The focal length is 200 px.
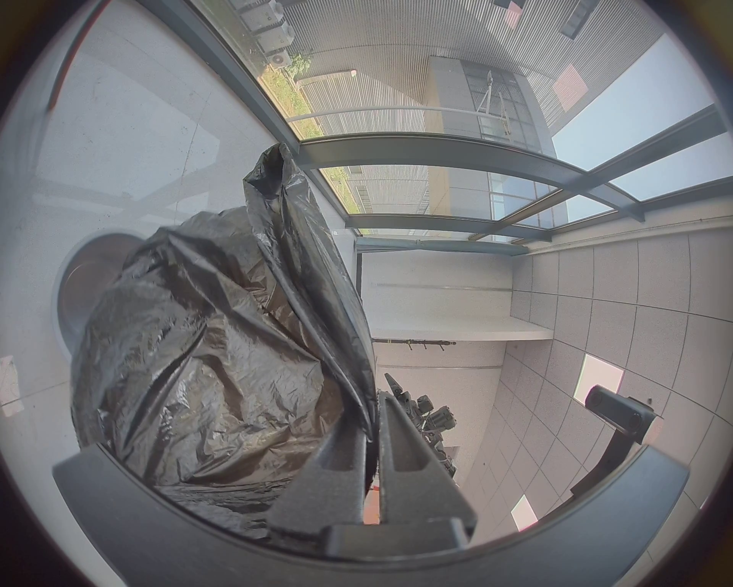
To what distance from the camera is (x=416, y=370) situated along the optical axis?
142.07 inches

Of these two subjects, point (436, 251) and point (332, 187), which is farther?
point (436, 251)

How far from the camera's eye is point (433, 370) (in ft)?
11.70

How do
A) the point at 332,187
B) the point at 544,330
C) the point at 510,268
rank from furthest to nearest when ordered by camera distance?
the point at 510,268 → the point at 544,330 → the point at 332,187

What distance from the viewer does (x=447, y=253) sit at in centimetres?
329.0

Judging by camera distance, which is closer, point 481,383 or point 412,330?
point 412,330

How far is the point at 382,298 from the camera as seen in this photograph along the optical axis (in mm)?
3447

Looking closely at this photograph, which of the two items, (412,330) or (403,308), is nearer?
(412,330)

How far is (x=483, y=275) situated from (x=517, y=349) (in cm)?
149.6

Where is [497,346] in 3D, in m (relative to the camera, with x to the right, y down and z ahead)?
(2.583, 1.030, 3.378)

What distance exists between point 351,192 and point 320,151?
795 mm

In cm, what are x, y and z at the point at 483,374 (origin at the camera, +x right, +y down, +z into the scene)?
(235.4, 159.2, 341.6)

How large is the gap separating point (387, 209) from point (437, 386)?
3344 millimetres

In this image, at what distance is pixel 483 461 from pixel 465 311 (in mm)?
3399

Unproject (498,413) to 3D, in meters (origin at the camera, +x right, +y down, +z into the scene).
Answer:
(2.627, 2.355, 3.070)

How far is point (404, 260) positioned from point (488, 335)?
1813 millimetres

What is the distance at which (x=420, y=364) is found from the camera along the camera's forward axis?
3591 mm

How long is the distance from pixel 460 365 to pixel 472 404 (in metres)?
0.95

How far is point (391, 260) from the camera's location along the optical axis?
340.8 centimetres

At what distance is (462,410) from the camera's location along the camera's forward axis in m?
3.48

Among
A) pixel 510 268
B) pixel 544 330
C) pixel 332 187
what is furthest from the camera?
pixel 510 268

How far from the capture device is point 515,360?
295.1 cm

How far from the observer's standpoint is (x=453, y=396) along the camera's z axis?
3511mm
